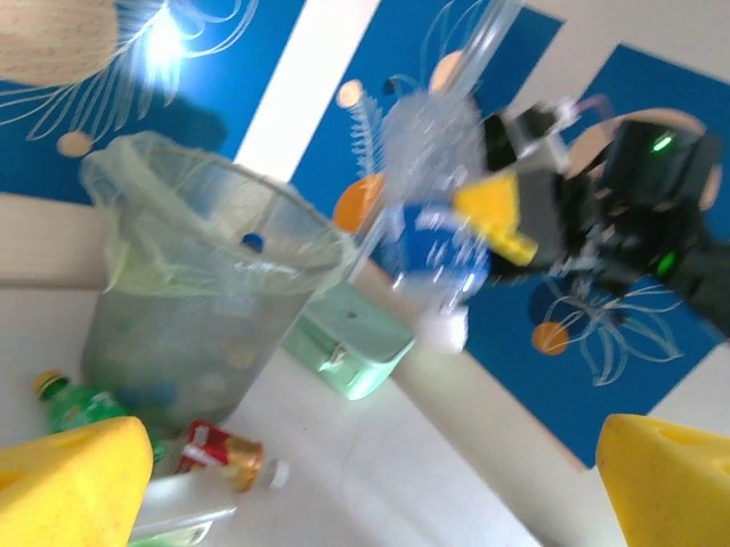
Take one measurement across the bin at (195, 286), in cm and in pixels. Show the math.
Physical size: about 33.5 cm
Edge pixels: (83, 379), (250, 171)
Size in the image = sqrt((250 - 83)^2 + (379 - 171)^2) = 267 px
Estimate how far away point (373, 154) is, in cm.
93.7
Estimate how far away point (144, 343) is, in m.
0.467
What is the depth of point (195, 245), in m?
0.398
